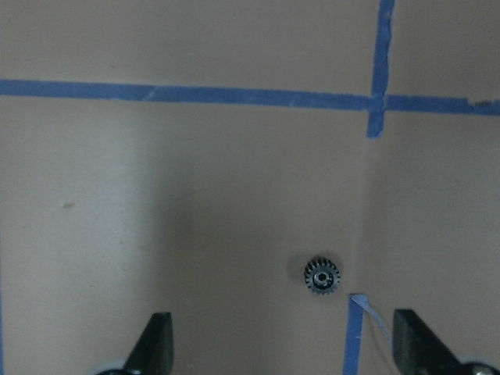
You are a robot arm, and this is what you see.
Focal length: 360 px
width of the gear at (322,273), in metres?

0.023 metres

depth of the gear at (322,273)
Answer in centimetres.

23.2 centimetres

